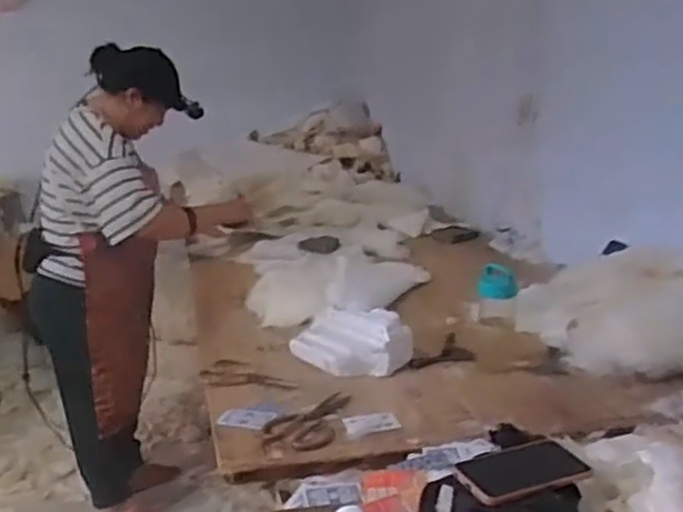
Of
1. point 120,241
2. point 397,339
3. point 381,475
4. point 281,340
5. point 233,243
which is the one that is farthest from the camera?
point 233,243

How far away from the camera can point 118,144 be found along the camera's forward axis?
229.7 cm

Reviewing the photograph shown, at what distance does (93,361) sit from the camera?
7.914ft

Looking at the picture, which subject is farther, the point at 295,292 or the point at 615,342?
the point at 295,292

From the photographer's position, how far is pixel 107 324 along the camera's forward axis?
240.9cm

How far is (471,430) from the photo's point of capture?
1291 mm

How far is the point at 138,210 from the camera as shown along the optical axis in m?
2.340

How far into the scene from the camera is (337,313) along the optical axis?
5.256 feet

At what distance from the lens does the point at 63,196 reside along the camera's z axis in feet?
7.636

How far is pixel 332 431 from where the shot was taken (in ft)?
4.167

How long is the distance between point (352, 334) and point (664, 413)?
567 millimetres

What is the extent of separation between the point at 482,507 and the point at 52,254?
1.864 meters

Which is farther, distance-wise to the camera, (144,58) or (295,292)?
(144,58)

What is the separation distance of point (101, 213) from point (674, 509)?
1803mm

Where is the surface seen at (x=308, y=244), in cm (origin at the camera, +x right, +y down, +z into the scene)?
(-10.6, -3.4, 247.2)

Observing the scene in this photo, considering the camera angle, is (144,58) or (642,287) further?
(144,58)

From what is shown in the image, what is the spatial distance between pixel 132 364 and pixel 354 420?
4.538 feet

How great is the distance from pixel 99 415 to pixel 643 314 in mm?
1677

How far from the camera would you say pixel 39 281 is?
2463mm

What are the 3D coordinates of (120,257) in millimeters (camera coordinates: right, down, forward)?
(-679, 4, 2377)

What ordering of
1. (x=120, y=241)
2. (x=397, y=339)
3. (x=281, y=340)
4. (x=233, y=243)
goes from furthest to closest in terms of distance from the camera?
(x=233, y=243), (x=120, y=241), (x=281, y=340), (x=397, y=339)

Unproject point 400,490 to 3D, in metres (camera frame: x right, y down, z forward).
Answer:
(0.083, 0.333, 1.102)

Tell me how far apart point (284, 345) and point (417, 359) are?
28.2 centimetres
